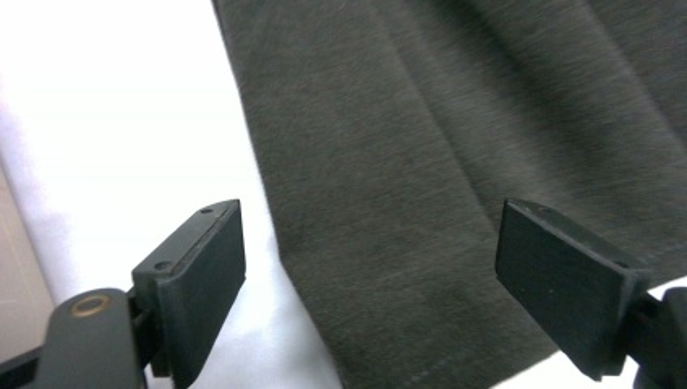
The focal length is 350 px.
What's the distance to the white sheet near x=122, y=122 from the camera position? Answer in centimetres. The white sheet near x=122, y=122 sits about 13 cm away.
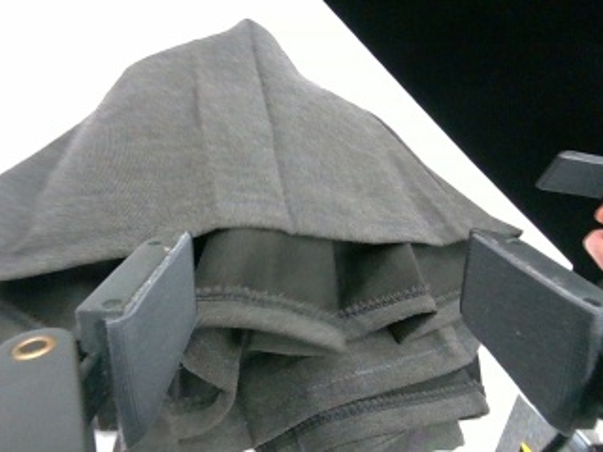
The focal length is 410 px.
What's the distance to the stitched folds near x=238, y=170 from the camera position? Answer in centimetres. The stitched folds near x=238, y=170 sits about 17 cm away.
